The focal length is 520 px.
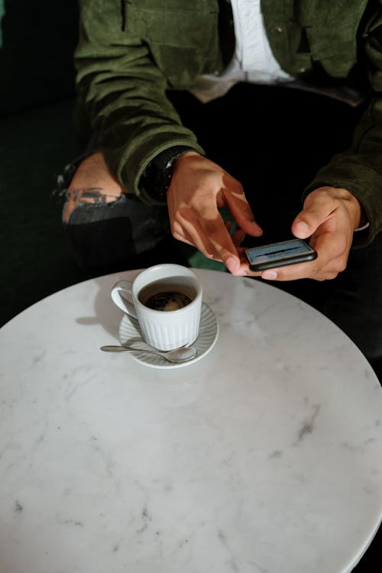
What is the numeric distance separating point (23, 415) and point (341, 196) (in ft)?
1.82

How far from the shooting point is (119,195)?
1071 mm

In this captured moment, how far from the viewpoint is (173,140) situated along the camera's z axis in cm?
92

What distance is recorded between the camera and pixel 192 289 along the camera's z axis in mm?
729

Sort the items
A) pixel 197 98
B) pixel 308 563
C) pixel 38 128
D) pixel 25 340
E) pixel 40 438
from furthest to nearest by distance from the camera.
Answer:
1. pixel 38 128
2. pixel 197 98
3. pixel 25 340
4. pixel 40 438
5. pixel 308 563

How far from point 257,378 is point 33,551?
0.35 meters

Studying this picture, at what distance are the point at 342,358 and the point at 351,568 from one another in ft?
0.89

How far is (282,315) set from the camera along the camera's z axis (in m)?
0.80

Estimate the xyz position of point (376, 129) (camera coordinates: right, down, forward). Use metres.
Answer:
(0.32, -0.27, 0.91)

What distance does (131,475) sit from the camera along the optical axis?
62 cm

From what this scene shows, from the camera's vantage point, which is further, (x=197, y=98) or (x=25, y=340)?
(x=197, y=98)

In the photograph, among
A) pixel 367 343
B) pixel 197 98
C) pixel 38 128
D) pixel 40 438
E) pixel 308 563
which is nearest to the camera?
pixel 308 563

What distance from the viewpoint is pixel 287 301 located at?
82cm

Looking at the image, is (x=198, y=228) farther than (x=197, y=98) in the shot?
No

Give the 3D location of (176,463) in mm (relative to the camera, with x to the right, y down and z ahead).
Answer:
(-17, 214, 626)

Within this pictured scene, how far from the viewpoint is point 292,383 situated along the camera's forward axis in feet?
2.33

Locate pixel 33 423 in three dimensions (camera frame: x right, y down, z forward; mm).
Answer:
(-205, 179, 678)

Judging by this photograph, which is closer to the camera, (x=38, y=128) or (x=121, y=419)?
(x=121, y=419)

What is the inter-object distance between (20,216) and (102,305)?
2.73ft

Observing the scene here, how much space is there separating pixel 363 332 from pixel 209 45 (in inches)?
26.1

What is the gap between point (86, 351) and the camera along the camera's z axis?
2.51 ft

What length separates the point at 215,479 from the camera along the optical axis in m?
0.61

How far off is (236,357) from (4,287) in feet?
2.76
